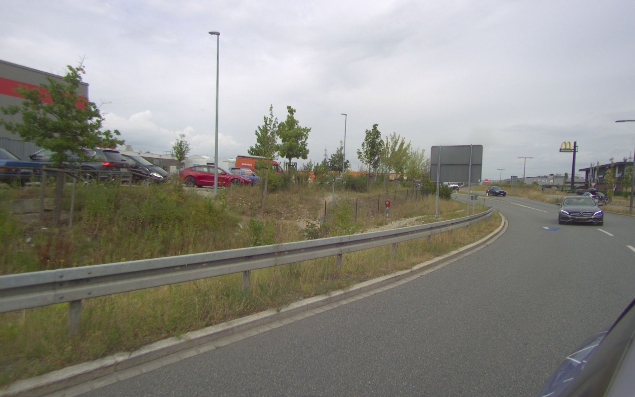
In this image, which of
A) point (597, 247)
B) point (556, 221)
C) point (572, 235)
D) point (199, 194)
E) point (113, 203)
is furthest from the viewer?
point (556, 221)

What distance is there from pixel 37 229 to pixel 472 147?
61.4 ft

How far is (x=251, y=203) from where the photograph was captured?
16.5m

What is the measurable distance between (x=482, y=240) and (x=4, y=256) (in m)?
12.9

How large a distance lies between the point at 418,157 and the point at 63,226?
1171 inches

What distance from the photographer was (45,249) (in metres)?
8.33

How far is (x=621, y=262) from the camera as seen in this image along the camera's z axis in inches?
291

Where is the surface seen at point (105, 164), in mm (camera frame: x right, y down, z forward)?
(-8060, -1119, 12716)

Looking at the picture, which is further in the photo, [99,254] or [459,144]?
[459,144]

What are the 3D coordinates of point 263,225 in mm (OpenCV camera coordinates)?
(-2232, 1347, 14828)

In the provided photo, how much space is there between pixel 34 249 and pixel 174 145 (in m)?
27.5

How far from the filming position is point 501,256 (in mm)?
8223

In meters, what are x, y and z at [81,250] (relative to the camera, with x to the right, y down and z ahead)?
(-6.44, 1.50, 9.12)

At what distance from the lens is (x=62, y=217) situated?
33.7 ft

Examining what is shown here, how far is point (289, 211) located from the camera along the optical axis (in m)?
16.3

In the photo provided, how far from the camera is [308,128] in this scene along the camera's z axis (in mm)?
21070

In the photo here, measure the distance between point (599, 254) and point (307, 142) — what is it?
615 inches

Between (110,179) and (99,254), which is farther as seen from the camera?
(110,179)

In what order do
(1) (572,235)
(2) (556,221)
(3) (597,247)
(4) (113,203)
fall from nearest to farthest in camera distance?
(3) (597,247)
(4) (113,203)
(1) (572,235)
(2) (556,221)

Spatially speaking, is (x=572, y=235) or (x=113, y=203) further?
(x=572, y=235)

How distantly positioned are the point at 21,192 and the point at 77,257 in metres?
3.19

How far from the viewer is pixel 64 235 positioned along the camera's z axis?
9227 millimetres

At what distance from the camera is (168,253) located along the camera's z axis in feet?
36.5
